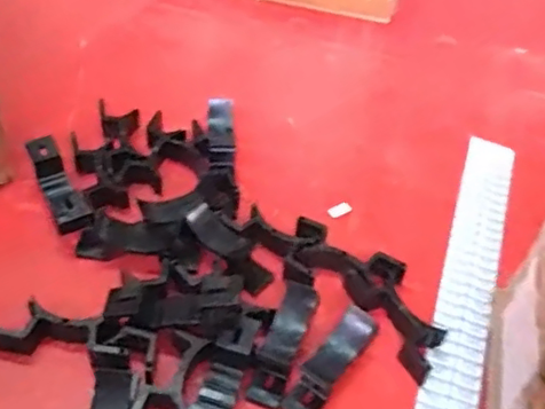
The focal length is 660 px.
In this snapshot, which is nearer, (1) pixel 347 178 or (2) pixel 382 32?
(1) pixel 347 178

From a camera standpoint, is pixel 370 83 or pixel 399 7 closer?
pixel 370 83

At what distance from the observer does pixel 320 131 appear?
2.281ft

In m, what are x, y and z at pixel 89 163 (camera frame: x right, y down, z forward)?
(-0.164, -0.038, 0.602)

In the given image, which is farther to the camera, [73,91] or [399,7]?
[399,7]

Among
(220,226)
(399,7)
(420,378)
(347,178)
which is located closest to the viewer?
(420,378)

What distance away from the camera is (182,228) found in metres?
0.555

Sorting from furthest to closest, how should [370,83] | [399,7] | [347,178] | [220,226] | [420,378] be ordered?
[399,7] → [370,83] → [347,178] → [220,226] → [420,378]

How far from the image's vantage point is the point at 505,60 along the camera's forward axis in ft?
2.629

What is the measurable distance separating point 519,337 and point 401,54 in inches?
17.34

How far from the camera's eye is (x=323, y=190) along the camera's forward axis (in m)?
0.643

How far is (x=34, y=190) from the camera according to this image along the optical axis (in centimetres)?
59.3

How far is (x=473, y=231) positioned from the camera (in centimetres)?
60.3

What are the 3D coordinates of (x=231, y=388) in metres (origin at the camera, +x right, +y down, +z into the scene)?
(-0.027, 0.127, 0.469)

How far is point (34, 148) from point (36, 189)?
3.7 cm

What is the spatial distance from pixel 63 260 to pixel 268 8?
43.4cm

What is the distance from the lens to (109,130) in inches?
25.42

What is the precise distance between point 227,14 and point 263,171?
0.836ft

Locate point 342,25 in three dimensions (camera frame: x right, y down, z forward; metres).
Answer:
(0.088, -0.221, 0.806)

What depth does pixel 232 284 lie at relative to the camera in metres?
0.485

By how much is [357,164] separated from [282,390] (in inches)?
10.25

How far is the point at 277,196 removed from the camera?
0.634 m

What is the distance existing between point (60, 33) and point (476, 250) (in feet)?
1.707
